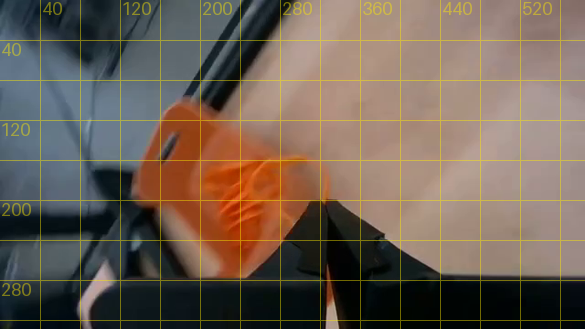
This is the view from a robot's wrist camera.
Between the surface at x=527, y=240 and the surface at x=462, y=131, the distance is 8 cm.
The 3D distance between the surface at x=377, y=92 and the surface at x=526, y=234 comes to 14 cm.
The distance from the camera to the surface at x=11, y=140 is 284 cm.
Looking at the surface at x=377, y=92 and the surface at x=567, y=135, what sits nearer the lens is the surface at x=567, y=135.
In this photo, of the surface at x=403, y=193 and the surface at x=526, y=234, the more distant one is the surface at x=403, y=193.
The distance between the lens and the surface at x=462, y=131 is 20 cm.
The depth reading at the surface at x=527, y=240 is 17 cm.
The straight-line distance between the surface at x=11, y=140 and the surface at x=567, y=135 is 396 cm.
